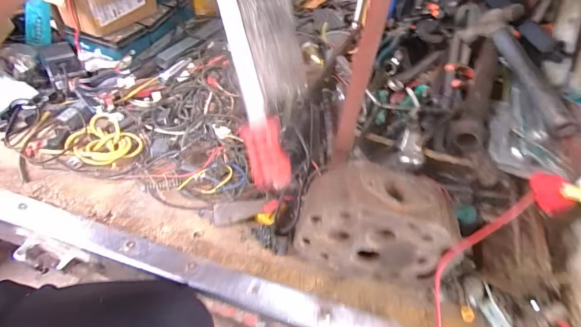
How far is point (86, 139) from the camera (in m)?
0.627
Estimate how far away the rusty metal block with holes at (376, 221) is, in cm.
48.9
